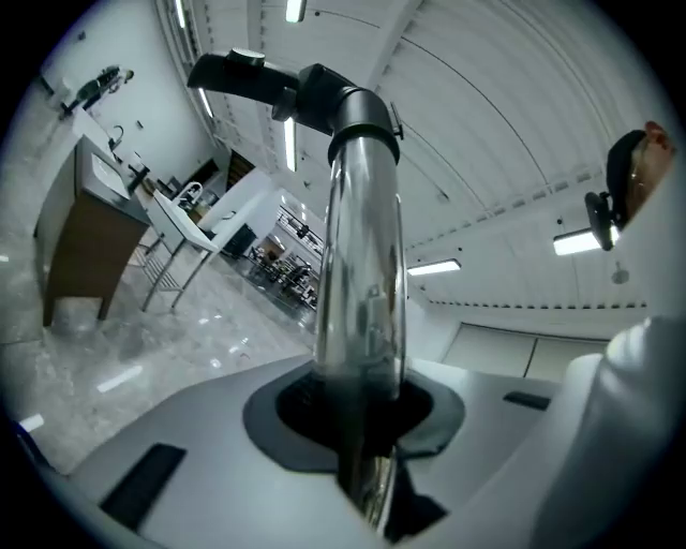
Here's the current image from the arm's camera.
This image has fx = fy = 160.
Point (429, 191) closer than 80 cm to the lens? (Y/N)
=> N
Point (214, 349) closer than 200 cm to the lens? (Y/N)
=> Y
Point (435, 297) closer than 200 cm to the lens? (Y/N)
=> N
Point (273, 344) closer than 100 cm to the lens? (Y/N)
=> N
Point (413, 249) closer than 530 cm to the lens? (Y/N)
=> Y
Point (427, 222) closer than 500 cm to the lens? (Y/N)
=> Y
